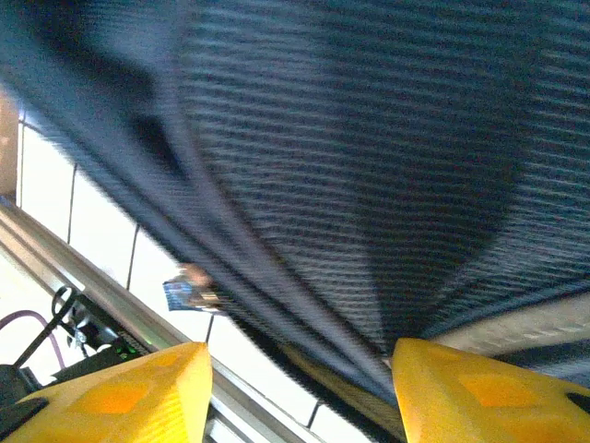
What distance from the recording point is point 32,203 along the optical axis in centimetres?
40.3

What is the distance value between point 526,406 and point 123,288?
0.34m

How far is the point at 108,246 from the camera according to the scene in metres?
0.34

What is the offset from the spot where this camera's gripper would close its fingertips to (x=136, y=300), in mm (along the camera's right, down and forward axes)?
(-145, 33, 235)

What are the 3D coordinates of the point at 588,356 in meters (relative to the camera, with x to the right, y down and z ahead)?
(0.074, 0.033, 0.091)

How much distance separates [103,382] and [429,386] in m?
0.06

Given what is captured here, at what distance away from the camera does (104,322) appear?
0.35 m

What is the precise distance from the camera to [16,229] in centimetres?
43.3

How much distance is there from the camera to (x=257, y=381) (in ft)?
0.87

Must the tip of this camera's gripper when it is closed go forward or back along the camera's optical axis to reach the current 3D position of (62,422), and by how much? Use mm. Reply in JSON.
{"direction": "back", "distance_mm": 35}

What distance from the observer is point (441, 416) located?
66 mm

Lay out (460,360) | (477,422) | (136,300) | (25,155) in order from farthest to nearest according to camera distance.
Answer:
(25,155), (136,300), (460,360), (477,422)

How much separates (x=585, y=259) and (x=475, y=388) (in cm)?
4.8

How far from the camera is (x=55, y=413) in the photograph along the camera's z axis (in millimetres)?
60

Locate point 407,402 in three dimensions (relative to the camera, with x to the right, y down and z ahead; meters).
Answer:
(0.027, 0.042, 0.086)

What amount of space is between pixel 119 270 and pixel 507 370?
1.098 ft

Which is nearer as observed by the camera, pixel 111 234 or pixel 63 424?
pixel 63 424

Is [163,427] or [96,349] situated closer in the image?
[163,427]

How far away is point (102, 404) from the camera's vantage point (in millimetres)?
70

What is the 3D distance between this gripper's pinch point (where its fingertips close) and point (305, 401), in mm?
174

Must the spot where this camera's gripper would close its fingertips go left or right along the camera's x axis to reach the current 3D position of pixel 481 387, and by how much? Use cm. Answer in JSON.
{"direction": "right", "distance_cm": 3.4}

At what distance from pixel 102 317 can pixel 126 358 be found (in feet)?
0.17

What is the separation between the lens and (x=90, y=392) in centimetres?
6.7

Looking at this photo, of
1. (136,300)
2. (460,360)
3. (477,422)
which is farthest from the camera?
(136,300)

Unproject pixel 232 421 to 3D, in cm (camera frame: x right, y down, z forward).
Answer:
(-4.9, 15.6, 28.8)

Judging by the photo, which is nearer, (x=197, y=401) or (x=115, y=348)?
(x=197, y=401)

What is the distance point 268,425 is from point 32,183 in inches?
13.95
